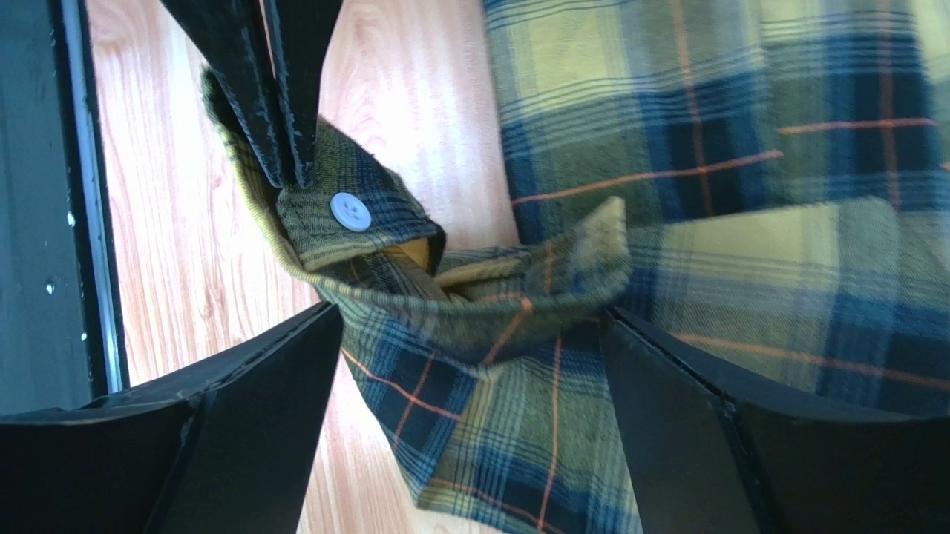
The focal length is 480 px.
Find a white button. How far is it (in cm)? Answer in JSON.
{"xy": [347, 208], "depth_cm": 13.5}
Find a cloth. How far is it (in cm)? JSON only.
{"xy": [724, 127], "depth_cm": 21.0}
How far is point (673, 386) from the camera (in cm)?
9.5
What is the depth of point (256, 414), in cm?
9.6
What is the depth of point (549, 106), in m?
0.223
